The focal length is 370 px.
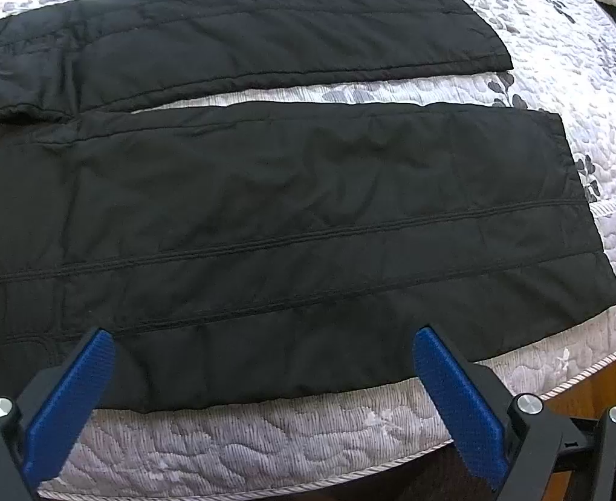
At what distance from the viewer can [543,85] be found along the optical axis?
1.031 ft

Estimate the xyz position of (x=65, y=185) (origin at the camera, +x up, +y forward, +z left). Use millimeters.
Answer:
(41, 206, 160)

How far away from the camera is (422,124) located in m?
0.255

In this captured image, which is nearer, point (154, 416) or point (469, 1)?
point (154, 416)

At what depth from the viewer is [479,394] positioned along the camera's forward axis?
0.269 ft

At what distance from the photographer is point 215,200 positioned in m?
0.218

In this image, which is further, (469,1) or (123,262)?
(469,1)

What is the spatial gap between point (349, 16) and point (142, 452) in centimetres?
38.1

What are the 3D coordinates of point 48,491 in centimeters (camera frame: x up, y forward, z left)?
(-15.7, 15.3, 15.4)

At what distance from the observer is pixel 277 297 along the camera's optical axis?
206 millimetres

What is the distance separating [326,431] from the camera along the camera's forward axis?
0.198 metres

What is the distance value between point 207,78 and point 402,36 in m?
0.184

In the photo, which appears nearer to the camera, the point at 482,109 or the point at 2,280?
the point at 2,280

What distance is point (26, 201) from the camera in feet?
0.645

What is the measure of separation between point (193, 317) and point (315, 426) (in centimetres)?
9.4

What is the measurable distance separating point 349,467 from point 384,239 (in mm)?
140

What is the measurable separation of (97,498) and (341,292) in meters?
0.197

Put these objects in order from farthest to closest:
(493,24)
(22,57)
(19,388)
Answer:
(493,24) > (22,57) > (19,388)

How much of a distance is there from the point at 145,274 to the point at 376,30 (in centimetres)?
28.2

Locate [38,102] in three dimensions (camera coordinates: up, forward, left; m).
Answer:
(0.111, 0.213, 0.206)

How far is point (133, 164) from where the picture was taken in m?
0.218

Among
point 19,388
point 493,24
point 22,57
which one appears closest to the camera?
point 19,388

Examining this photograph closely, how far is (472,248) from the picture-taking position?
0.230 meters
